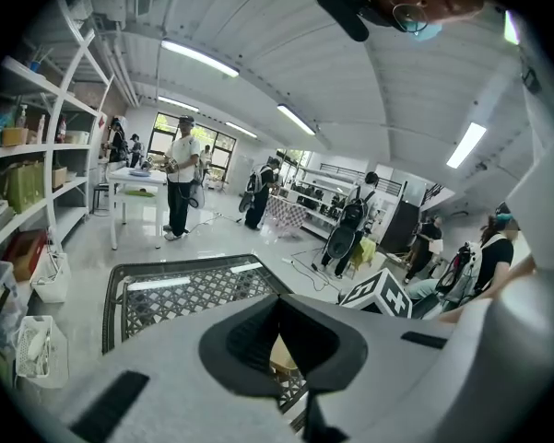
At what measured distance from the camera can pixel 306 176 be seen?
459.0 cm

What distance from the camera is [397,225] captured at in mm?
4460

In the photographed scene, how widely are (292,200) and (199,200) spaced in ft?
6.528

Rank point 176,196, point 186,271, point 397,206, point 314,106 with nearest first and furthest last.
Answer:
point 186,271 → point 176,196 → point 314,106 → point 397,206

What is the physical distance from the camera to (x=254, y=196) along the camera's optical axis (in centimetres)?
271.7

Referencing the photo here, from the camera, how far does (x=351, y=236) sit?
1818 mm

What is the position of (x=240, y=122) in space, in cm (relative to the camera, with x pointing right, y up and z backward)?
(-121.0, 329.6, -397.9)

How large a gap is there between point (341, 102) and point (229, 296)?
127.08 inches

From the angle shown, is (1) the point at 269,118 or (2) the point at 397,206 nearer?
(1) the point at 269,118

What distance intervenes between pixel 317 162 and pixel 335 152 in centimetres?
137.4

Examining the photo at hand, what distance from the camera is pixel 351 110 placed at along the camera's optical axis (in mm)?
2075

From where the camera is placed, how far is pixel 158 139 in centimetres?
386.0

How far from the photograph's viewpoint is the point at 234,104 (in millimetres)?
3224

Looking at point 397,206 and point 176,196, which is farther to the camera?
point 397,206

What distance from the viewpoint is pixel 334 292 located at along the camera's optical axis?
170.3cm

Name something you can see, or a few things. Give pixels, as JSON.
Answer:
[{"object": "container", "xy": [282, 356]}]

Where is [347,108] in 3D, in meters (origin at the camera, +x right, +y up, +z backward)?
(1.334, 2.187, -2.084)

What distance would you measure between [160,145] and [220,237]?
5.057 m
